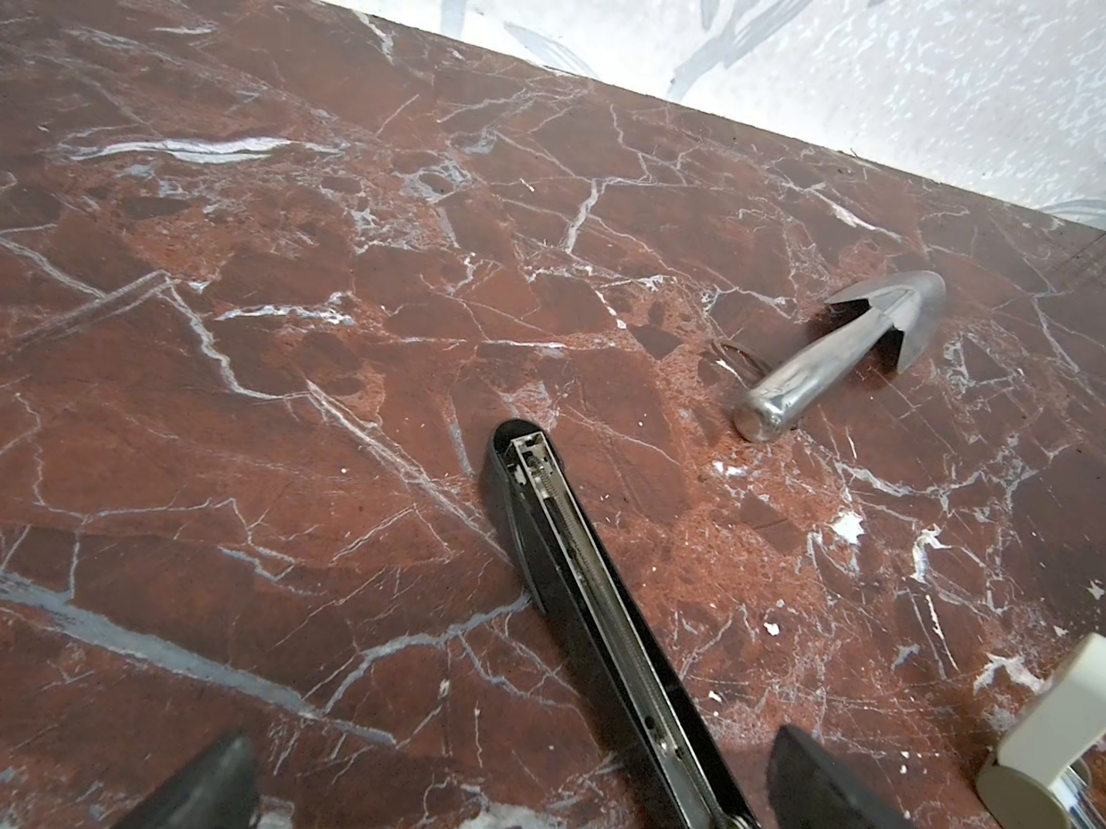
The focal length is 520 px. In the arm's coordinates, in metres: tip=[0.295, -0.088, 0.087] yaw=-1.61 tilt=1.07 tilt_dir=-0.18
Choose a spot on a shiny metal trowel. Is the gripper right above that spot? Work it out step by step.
Shiny metal trowel: pixel (908, 297)
Where the gripper would land: (438, 791)
Error right in the picture: about 0.274 m
Error up in the picture: about 0.252 m
Picture right, in the arm's axes = (cos(yaw), sin(yaw)) = (cos(-1.61), sin(-1.61)) = (-0.039, -0.999)
Picture up, in the arm's axes = (-sin(yaw), cos(yaw)) = (0.999, -0.039)
Move = error right * picture right + error up * picture up = 0.274 * (-0.039, -0.999) + 0.252 * (0.999, -0.039) = (0.241, -0.284) m
Target = tip + move = (0.295, -0.088) + (0.241, -0.284) = (0.536, -0.372) m
Distance to move = sqrt(0.241^2 + (-0.284)^2) = 0.372 m
Lined up (within 0.02 m)? 0.372 >= 0.02, so no
